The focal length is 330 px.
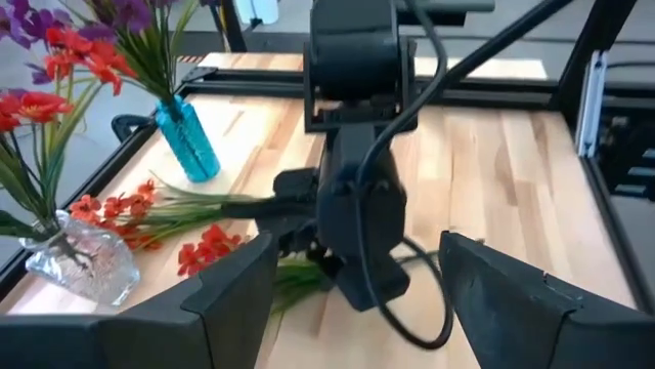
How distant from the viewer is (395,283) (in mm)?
285

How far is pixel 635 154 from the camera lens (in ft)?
1.90

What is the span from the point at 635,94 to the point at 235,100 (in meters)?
0.71

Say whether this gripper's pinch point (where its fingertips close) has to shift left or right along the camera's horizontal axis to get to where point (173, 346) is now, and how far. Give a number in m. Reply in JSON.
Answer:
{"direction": "left", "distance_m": 0.033}

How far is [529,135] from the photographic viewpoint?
529 mm

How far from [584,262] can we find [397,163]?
0.26 metres

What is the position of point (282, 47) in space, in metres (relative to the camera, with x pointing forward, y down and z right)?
(2.619, -1.108, -0.375)

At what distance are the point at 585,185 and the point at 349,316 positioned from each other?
1.225 feet

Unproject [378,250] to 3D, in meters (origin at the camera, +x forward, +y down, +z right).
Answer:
(0.225, 0.043, 0.032)

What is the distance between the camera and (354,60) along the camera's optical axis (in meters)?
0.23

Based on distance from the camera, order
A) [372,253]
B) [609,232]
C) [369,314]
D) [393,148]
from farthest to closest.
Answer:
1. [393,148]
2. [609,232]
3. [369,314]
4. [372,253]

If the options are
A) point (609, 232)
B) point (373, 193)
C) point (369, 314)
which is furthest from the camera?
point (609, 232)

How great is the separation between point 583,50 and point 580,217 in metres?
0.26

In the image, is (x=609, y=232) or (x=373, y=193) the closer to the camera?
(x=373, y=193)

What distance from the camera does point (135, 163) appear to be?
1.857ft

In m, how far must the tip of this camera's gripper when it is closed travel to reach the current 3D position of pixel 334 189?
0.10

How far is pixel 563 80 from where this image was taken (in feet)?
1.75

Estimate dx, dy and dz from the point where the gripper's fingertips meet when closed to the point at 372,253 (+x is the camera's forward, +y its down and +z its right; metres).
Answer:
(0.118, 0.026, 0.018)

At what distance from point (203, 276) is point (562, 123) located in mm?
637

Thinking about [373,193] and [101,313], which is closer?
[373,193]

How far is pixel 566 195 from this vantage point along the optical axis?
444 mm

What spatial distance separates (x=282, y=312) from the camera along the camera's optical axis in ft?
1.22

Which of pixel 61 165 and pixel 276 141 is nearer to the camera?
pixel 61 165

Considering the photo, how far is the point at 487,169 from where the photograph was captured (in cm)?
48.8

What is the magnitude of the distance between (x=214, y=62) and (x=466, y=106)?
0.58 meters

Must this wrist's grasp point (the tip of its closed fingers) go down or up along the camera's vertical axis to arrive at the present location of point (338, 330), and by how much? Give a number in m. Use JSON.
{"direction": "down", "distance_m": 0.133}

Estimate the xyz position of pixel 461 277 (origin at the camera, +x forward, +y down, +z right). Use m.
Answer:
(0.092, 0.025, 0.036)
